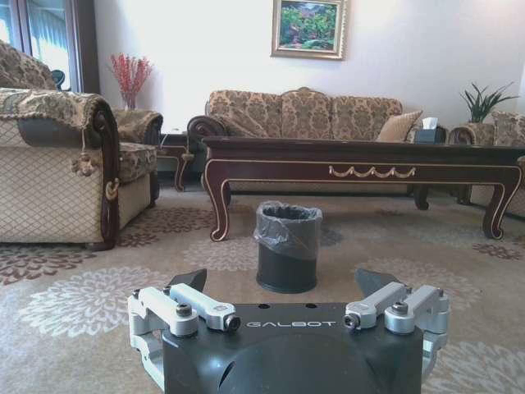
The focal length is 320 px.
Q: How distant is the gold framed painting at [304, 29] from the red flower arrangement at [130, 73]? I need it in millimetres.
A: Roughly 1895 millimeters in a straight line.
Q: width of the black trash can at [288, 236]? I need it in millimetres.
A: Looks like 206 millimeters.
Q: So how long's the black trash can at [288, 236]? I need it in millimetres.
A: I make the black trash can at [288, 236] about 343 millimeters.
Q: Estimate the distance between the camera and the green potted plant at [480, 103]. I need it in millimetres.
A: The green potted plant at [480, 103] sits about 3716 millimeters away.
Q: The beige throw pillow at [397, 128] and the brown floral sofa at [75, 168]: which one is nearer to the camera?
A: The brown floral sofa, by the look of it.
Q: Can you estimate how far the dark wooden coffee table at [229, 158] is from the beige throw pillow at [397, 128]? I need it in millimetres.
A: About 2191 millimeters apart.
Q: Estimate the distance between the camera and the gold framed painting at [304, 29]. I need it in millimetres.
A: Somewhere near 3463 millimeters.
